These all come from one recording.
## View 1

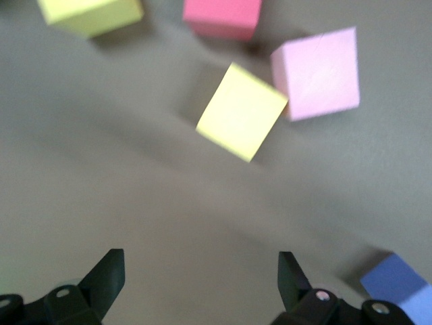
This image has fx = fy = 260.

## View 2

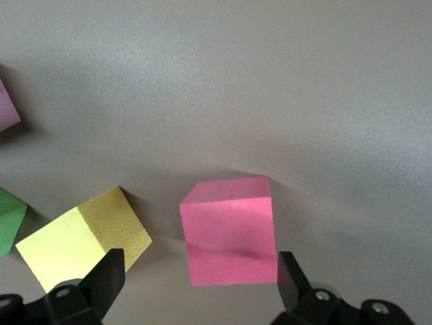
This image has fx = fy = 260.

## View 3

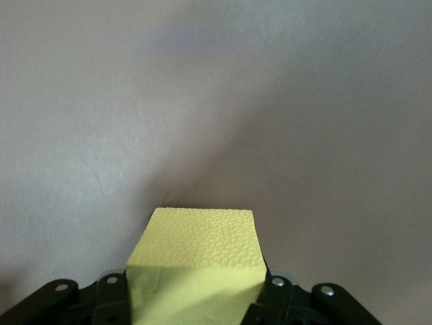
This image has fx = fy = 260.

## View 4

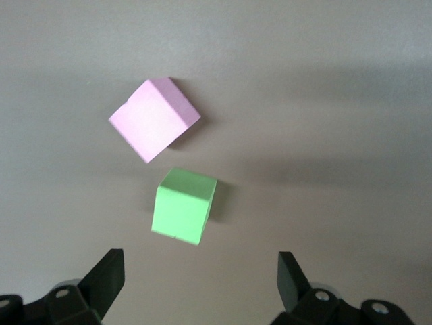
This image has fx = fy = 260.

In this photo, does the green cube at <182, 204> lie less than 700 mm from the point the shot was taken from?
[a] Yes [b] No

a

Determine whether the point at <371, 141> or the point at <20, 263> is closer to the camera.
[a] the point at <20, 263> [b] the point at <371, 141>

b

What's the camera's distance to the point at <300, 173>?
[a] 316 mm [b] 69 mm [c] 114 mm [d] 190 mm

a

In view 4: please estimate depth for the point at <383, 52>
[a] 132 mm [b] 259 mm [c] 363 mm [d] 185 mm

b

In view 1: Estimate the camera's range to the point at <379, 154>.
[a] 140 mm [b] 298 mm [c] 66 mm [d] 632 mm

b

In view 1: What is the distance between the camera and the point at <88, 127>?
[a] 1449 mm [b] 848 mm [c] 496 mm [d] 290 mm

d

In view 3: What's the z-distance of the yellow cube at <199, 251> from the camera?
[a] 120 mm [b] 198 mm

a

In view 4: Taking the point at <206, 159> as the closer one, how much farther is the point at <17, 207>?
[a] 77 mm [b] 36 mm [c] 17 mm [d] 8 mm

a

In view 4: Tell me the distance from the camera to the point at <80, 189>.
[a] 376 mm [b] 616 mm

a

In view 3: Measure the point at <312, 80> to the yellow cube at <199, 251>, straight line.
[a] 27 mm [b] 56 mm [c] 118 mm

c

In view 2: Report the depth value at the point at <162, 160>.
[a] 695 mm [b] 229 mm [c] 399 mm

b

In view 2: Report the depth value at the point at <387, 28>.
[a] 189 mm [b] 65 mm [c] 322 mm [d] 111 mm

a

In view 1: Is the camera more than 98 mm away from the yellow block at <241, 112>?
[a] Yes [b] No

a

